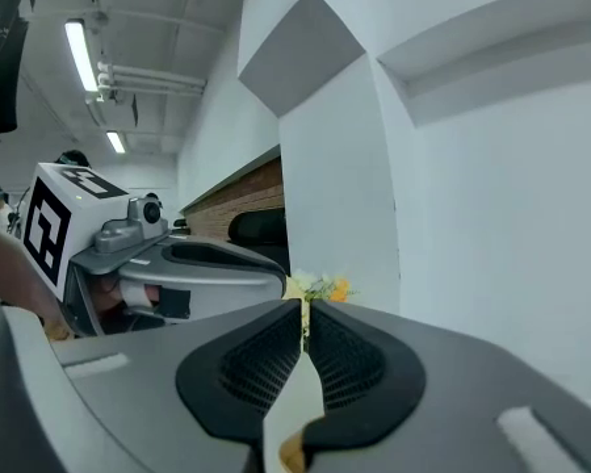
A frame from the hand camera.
Of the two, the spot at pixel (x=273, y=164) and the spot at pixel (x=193, y=38), the farther is the spot at pixel (x=193, y=38).
In this photo, of the spot at pixel (x=414, y=178) and the spot at pixel (x=208, y=125), the one closer to the camera is the spot at pixel (x=414, y=178).
Of the spot at pixel (x=297, y=163) and the spot at pixel (x=155, y=76), the one nearer the lens is the spot at pixel (x=297, y=163).
In camera coordinates, the spot at pixel (x=346, y=222) has a depth of 470 mm.
The spot at pixel (x=193, y=38) and the spot at pixel (x=414, y=178) are 2598 mm apart.
Taking depth into account, the spot at pixel (x=273, y=164) and the spot at pixel (x=297, y=163) are 530 mm apart.
